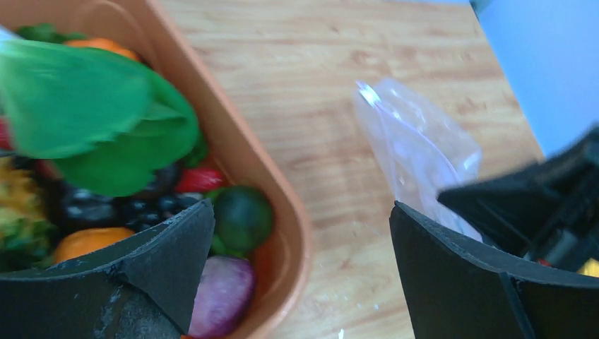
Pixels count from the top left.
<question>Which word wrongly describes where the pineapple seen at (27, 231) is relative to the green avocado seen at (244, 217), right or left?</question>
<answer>right</answer>
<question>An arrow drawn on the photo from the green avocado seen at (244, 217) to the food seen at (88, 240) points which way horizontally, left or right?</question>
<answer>left</answer>
